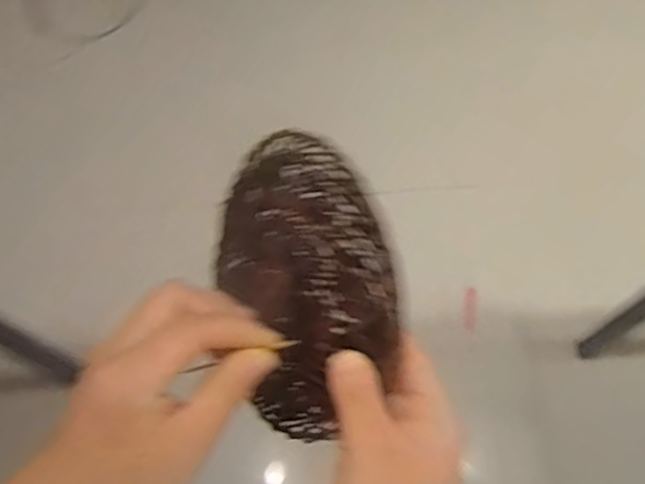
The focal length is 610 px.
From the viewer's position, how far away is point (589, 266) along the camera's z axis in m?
1.418

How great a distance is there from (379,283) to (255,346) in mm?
67

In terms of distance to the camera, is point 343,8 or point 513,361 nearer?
point 513,361

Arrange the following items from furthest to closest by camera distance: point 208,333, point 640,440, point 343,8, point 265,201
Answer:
1. point 343,8
2. point 640,440
3. point 265,201
4. point 208,333

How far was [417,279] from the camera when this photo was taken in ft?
4.780

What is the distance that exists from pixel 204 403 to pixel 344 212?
0.368ft

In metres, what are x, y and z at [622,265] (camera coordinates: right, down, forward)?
(0.700, 0.054, 1.431)

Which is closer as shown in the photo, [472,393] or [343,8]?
[472,393]

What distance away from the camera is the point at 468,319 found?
4.734 ft

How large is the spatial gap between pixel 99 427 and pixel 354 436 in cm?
11.5

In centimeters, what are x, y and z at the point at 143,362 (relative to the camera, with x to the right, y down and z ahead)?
(-7.8, 5.3, 26.9)

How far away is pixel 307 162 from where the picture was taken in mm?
324

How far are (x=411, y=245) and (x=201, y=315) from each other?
3.913 feet

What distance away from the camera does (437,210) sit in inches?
57.77

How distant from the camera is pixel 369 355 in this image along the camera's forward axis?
304mm

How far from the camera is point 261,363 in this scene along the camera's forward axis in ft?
0.975

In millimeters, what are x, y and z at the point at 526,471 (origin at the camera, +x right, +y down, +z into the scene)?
(434, 487, 1302)

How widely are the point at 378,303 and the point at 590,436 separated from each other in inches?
51.15

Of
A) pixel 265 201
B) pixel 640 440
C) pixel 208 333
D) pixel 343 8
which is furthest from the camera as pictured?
pixel 343 8

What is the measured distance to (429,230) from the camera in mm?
1443

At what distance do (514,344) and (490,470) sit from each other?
0.943 feet

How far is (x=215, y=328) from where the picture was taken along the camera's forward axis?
28.5 centimetres
